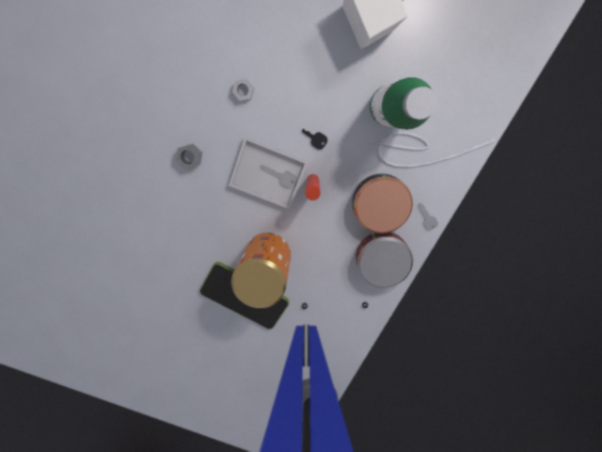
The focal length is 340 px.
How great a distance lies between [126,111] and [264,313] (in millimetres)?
379

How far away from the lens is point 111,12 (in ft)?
1.506

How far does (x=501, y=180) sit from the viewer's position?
4.214ft

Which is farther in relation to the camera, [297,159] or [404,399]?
[404,399]

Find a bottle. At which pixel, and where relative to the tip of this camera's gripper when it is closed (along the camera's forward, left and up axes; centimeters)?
[403,104], offset (19.8, -10.3, 17.2)

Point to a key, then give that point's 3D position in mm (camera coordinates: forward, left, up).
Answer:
[283,176], at (515, 26, 74)

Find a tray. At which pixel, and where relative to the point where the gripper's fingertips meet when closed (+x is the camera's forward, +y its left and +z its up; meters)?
[263,180], offset (0.366, 0.059, 0.115)

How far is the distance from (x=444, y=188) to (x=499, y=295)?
115.6 cm

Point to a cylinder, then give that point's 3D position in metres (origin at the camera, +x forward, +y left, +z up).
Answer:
[312, 187], at (0.438, -0.015, 0.049)

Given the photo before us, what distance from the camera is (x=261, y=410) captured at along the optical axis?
668 mm

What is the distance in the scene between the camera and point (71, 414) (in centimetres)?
172.9

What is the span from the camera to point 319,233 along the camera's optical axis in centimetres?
54.8

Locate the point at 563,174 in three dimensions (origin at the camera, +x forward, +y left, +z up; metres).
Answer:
(1.270, -0.971, 0.189)

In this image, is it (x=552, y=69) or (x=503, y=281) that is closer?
(x=552, y=69)

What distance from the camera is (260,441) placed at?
69.4 cm

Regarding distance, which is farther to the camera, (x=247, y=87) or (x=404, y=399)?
(x=404, y=399)

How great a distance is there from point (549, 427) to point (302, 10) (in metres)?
2.099

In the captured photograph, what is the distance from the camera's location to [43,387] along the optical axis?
1678 mm

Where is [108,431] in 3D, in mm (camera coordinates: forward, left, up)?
(1757, 983, -1050)

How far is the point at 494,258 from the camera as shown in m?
1.384

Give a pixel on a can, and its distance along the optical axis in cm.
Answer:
[262,271], 45.1 cm

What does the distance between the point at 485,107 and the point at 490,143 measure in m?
0.051
